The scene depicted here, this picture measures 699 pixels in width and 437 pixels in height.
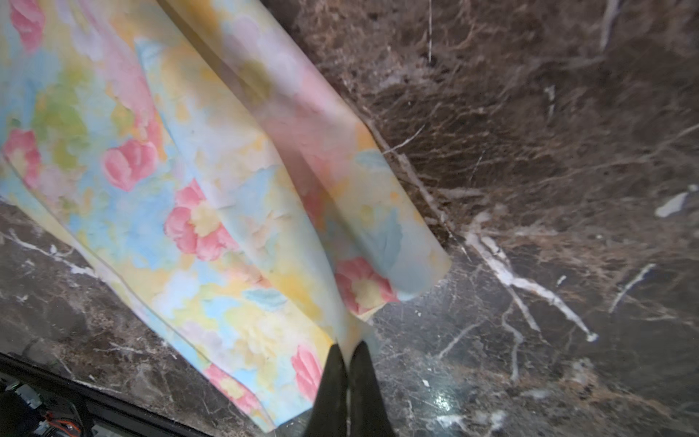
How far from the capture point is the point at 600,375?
129 mm

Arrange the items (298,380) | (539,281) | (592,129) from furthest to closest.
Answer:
(298,380) → (539,281) → (592,129)

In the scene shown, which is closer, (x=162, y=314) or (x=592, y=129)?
(x=592, y=129)

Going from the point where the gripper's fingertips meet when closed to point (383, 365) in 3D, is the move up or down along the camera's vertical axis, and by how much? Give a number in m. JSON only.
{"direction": "down", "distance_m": 0.045}

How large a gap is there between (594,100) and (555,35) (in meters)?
0.030

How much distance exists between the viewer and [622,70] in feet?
0.312

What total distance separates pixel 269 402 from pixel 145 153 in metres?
0.172

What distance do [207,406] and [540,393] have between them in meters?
0.282

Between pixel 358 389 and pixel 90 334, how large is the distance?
13.94 inches

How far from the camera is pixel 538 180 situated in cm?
11.3

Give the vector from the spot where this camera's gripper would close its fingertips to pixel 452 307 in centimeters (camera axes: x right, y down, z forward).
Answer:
(6.0, -0.1, 4.7)

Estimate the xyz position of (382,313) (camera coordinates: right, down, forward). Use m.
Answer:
(0.021, 0.057, 0.155)

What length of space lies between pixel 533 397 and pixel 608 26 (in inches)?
6.88

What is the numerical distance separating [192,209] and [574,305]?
21.5 cm

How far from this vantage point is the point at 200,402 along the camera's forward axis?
24.3 centimetres

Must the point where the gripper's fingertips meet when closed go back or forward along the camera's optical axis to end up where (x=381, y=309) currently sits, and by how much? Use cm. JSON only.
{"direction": "forward", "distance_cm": 6.1}

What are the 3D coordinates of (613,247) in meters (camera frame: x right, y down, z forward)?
(0.121, 0.013, 0.112)

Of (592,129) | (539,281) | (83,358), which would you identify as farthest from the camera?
(83,358)

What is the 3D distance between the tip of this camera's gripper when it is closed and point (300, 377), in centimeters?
7.6

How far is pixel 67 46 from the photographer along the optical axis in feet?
0.450

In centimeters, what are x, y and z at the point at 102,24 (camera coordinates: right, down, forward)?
(-12.5, -9.1, 12.3)

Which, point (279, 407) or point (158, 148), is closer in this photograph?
point (158, 148)

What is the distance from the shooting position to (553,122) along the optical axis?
10.6 centimetres

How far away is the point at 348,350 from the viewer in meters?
0.086

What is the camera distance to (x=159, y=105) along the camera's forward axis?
111 mm

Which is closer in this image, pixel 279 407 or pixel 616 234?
pixel 616 234

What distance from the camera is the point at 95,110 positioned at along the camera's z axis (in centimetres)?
14.5
